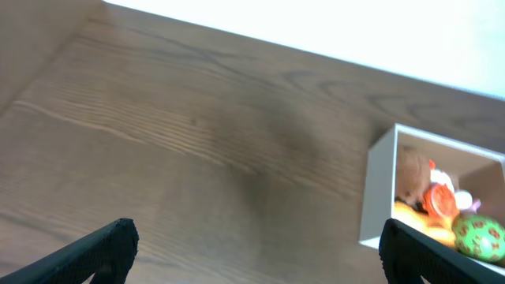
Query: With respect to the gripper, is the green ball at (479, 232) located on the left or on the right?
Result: Right
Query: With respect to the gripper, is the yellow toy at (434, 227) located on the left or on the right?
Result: Right
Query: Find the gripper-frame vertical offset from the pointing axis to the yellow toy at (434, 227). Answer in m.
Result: Down 0.212 meters
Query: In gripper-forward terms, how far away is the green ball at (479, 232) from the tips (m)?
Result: 0.203 meters
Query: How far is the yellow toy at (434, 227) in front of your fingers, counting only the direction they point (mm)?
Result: 218 millimeters
